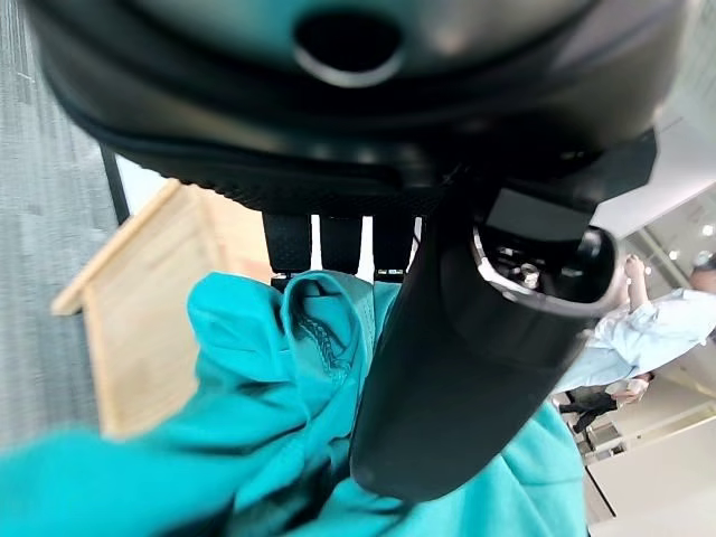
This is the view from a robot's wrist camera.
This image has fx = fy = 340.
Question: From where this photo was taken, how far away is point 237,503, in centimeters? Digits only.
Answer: 8.9

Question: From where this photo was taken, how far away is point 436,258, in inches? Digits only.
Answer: 2.3

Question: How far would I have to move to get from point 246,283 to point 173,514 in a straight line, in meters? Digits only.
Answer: 0.066

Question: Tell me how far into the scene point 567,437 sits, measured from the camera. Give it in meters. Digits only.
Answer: 0.115

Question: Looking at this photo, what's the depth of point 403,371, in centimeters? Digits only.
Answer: 6.7

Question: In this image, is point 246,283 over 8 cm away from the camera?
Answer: Yes

